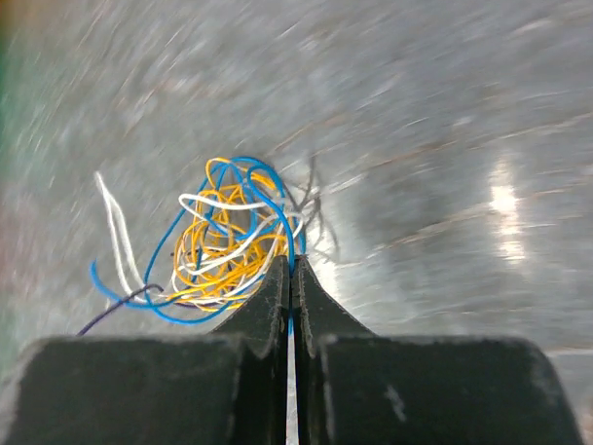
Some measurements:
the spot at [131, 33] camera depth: 22.0 centimeters
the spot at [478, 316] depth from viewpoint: 17.8 centimeters
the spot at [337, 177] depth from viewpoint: 19.1 centimeters
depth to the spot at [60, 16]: 23.7 centimeters
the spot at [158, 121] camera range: 22.4 centimeters
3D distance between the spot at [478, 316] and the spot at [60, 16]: 29.8 centimeters
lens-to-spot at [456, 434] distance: 2.9 centimeters
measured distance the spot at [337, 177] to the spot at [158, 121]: 11.4 centimeters
